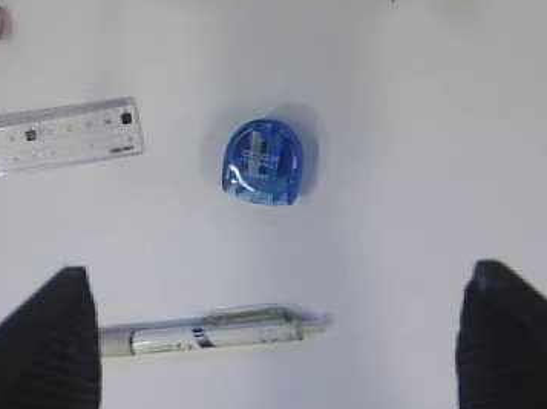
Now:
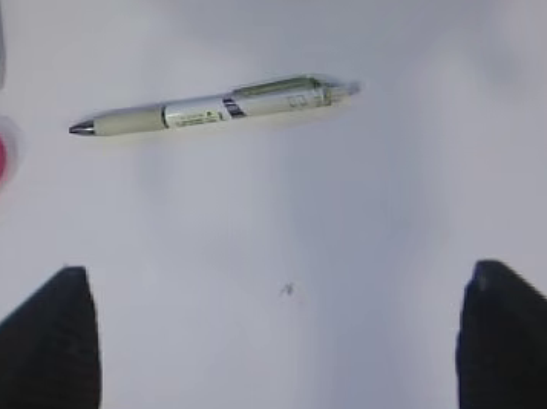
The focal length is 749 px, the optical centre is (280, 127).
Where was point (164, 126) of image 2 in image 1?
[132, 353]
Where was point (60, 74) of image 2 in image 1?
[23, 290]
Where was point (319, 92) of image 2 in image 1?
[291, 328]
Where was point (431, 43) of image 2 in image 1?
[403, 280]
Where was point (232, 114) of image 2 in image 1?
[202, 345]
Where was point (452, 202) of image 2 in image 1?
out of view
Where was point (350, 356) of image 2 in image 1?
out of view
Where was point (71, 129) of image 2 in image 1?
hidden
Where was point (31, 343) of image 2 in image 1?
on the gripper
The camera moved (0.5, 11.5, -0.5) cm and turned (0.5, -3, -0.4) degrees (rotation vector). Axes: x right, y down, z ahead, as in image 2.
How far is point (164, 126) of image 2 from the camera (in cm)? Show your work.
In image 1: (132, 353)
Lens distortion: small
Without the rotation = (132, 353) rotated by (-0.5, 3, 0.4) degrees = (170, 357)
Disparity in y = 357 - 126 = 231 px
Pixels from centre = 357 - 127 = 230 px
Depth = (focal length * move down - pixels from centre * move ahead) / disparity = (749 * 11.5 - 230 * (-0.5)) / 231 = (8613.5 - (-115)) / 231 = 8728.5 / 231 = 37.8 cm
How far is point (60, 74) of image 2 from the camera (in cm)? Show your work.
In image 1: (23, 290)
Lens distortion: small
Without the rotation = (23, 290) rotated by (-0.5, 3, 0.4) degrees = (65, 292)
Disparity in y = 292 - 74 = 218 px
Pixels from centre = 292 - 127 = 165 px
Depth = (focal length * move down - pixels from centre * move ahead) / disparity = (749 * 11.5 - 165 * (-0.5)) / 218 = (8613.5 - (-82.5)) / 218 = 8696 / 218 = 39.9 cm
